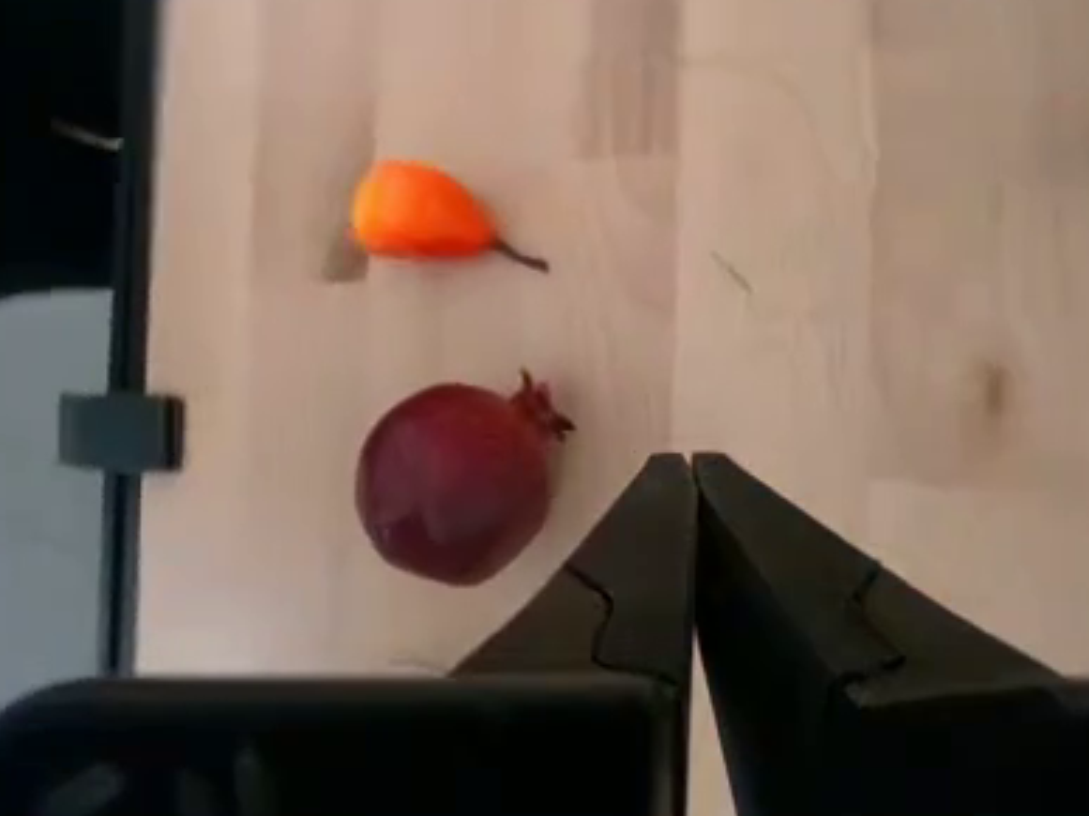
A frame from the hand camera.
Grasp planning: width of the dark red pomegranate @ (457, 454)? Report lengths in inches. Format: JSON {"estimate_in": 1.7}
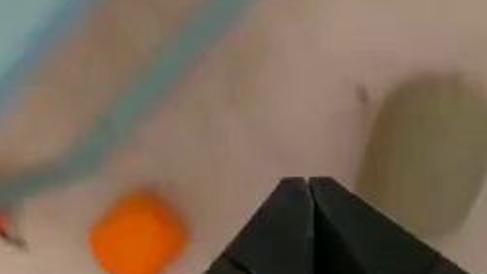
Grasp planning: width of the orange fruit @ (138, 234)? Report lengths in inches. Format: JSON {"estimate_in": 1.6}
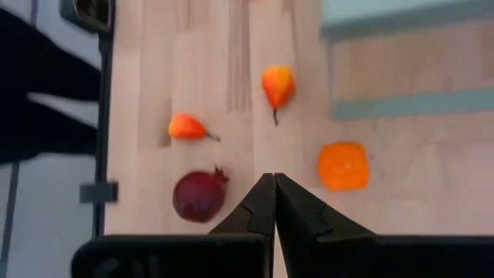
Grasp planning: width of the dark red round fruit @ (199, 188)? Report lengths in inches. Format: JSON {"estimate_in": 1.7}
